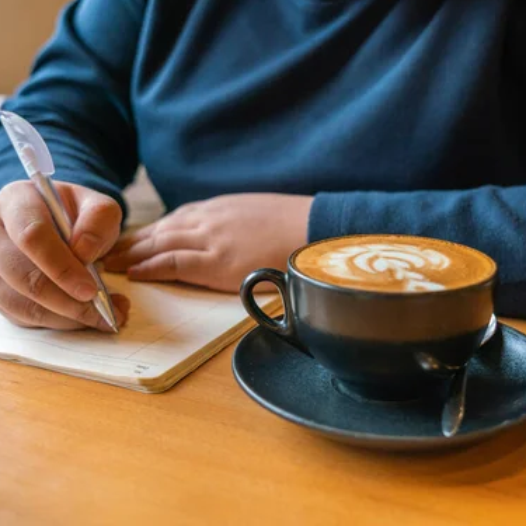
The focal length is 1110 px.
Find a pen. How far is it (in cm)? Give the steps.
Location: (48, 192)
Edge pixels: (9, 111), (115, 330)
Apparent size = sqrt((115 - 9)^2 + (330 - 111)^2) = 243 px
Physical size ≈ 13.8 cm
Depth = focal length * physical size / apparent size = 1110 * 13.8 / 243 = 63.0 cm
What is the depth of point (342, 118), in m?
0.80
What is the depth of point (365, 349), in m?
0.50
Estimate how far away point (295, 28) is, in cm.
84.3
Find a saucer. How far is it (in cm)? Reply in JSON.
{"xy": [399, 422], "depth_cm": 50.1}
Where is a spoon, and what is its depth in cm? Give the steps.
Location: (460, 392)
Edge pixels: (443, 435), (491, 316)
Apparent size = sqrt((491 - 443)^2 + (435 - 316)^2) = 128 px
Physical size ≈ 5.9 cm
Depth = focal length * physical size / apparent size = 1110 * 5.9 / 128 = 51.2 cm
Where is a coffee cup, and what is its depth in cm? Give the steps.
Location: (383, 310)
Edge pixels: (243, 302), (493, 313)
Apparent size = sqrt((493 - 243)^2 + (313 - 302)^2) = 250 px
Physical size ≈ 11.4 cm
Depth = focal length * physical size / apparent size = 1110 * 11.4 / 250 = 50.6 cm
